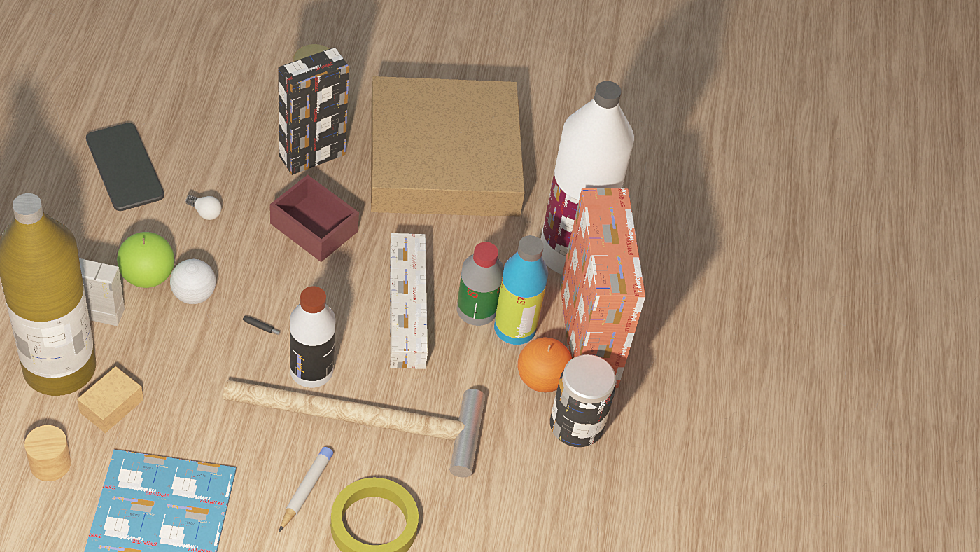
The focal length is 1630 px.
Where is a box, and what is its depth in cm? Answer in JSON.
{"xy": [603, 278], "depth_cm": 189.8}
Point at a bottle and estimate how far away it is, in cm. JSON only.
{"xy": [585, 165], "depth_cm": 197.1}
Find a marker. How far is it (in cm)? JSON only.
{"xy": [306, 485], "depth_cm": 190.4}
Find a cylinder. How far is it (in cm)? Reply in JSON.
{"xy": [47, 452], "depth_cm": 185.8}
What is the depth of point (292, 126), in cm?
212.3
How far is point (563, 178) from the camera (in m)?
2.014
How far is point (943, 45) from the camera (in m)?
2.484
